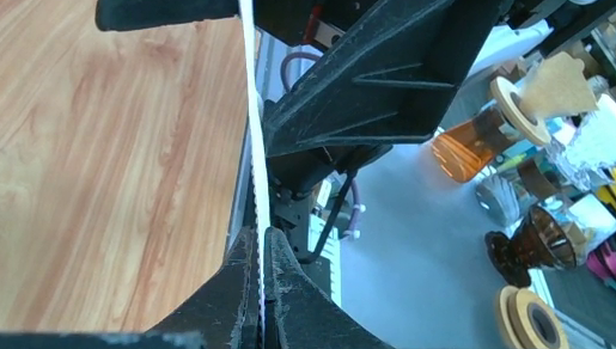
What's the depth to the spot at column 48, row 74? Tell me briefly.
It's 41.3 cm away.

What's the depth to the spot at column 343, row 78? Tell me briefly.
It's 16.3 cm away.

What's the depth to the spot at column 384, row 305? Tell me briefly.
It's 54.7 cm away.

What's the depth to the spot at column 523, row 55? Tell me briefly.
It's 55.9 cm away.

